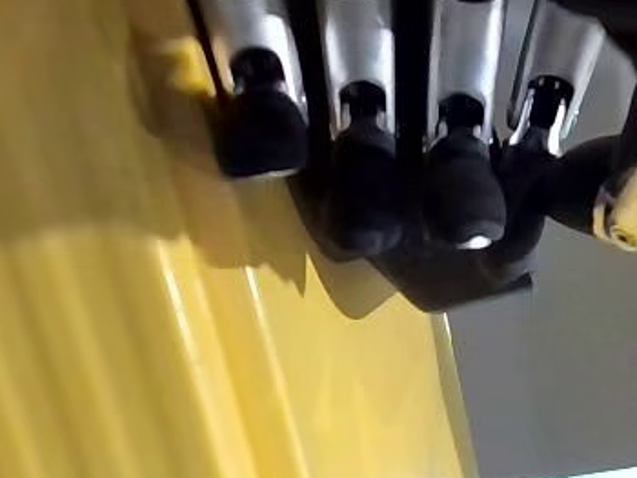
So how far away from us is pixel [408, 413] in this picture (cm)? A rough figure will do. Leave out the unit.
19

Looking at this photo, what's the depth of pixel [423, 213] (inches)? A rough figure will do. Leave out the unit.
4

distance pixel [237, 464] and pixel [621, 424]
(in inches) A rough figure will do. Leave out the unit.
30

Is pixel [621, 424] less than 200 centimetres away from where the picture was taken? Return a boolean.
true

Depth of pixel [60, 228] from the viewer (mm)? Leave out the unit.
80

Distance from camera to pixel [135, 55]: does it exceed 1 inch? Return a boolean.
true

